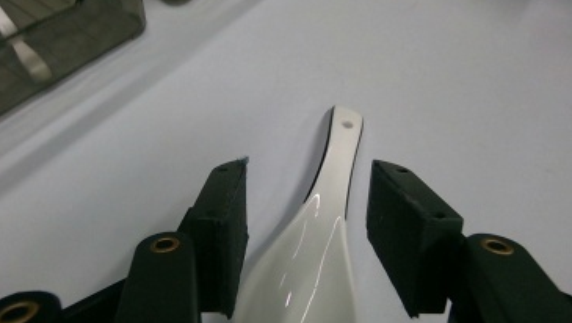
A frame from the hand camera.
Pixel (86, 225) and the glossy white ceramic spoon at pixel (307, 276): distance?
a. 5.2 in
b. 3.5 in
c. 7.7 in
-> b. 3.5 in
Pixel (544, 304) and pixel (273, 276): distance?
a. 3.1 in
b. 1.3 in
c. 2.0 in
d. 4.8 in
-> a. 3.1 in
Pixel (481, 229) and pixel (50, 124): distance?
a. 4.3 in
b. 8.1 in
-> b. 8.1 in
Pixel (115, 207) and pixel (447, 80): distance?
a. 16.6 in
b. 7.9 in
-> b. 7.9 in
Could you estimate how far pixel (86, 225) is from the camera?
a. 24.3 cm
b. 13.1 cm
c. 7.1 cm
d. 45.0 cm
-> b. 13.1 cm
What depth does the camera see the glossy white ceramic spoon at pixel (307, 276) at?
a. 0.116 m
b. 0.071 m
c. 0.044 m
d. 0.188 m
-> a. 0.116 m
